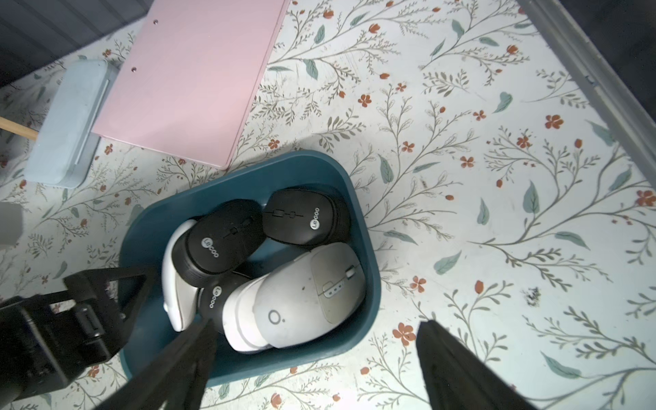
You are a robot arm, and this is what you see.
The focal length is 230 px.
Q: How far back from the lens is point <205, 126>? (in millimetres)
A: about 332 mm
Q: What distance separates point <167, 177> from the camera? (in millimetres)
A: about 329 mm
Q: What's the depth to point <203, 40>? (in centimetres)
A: about 36.4 cm
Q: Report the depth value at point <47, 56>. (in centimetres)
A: about 46.1 cm
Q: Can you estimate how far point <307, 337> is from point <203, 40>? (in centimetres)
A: about 42.0 cm
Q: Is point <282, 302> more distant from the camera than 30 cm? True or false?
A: false
